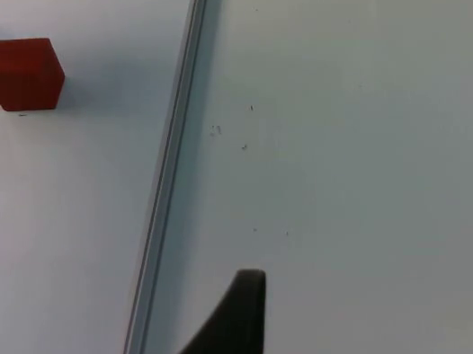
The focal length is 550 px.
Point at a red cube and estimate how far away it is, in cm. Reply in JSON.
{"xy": [31, 70], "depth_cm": 50.6}
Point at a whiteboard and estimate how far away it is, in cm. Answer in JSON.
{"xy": [398, 190], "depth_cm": 47.2}
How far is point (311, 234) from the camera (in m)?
0.448
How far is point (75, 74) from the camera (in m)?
0.579
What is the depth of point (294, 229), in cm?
45.1
